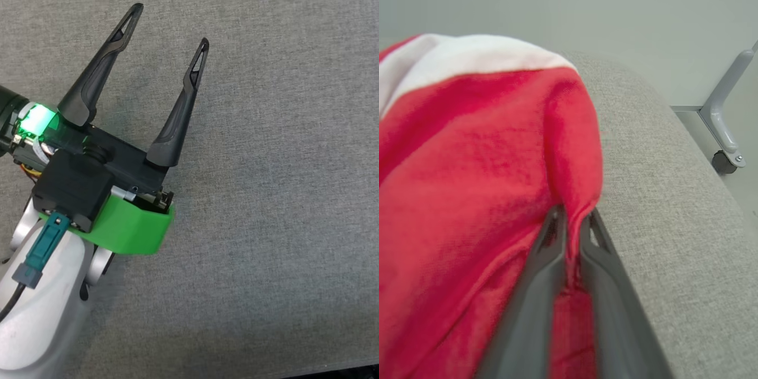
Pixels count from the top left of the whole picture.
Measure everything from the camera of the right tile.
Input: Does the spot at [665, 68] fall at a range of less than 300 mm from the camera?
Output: Nope.
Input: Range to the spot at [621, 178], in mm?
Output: 168 mm.
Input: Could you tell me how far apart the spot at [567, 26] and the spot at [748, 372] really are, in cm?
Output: 51.3 cm.
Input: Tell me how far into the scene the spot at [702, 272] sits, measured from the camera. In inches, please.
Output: 5.5 in.
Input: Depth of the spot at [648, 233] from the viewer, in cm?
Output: 14.7 cm.
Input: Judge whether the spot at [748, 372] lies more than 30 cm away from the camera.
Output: Nope.
